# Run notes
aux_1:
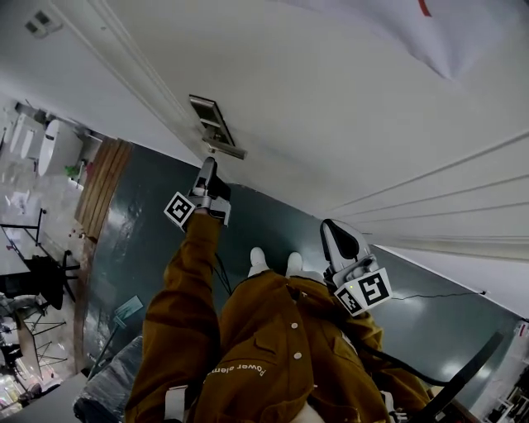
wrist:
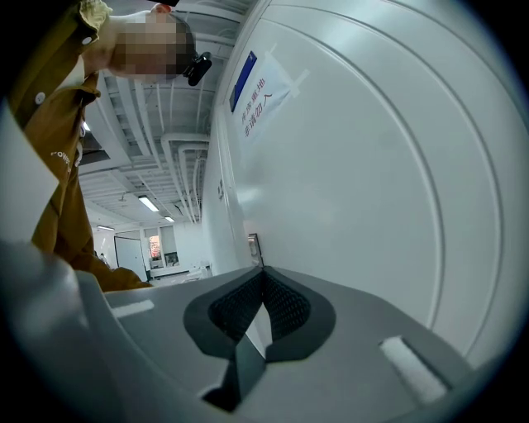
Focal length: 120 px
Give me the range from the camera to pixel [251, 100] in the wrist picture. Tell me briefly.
37.4 centimeters from the camera.

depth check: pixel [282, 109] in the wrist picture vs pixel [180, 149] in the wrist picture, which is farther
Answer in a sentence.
Pixel [180, 149] in the wrist picture is the farther one.

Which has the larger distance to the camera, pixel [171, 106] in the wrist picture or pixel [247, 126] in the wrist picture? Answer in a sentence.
I'd go with pixel [171, 106] in the wrist picture.

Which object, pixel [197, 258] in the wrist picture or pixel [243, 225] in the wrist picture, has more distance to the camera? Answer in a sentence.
I think pixel [197, 258] in the wrist picture.

